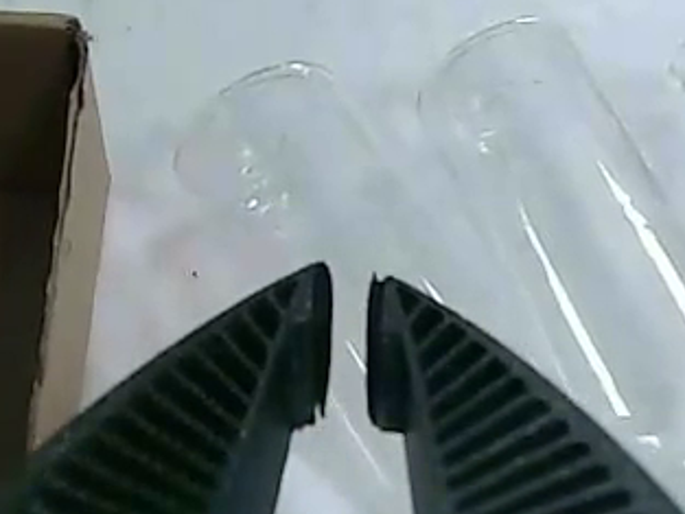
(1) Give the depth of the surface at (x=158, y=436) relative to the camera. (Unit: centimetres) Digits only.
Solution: 10.3
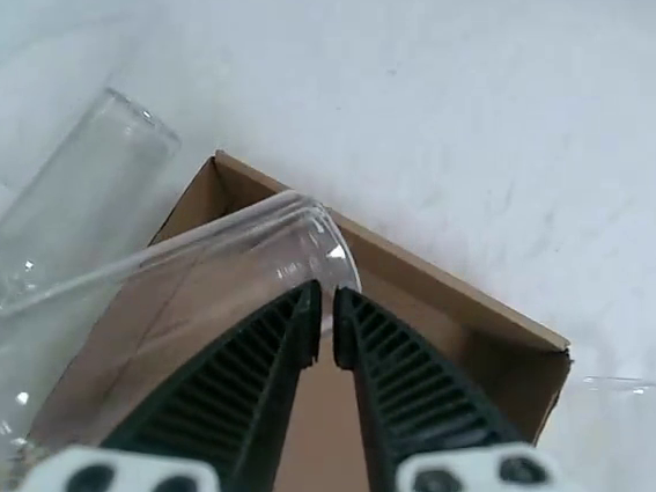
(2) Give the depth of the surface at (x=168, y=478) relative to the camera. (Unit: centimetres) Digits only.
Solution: 7.2
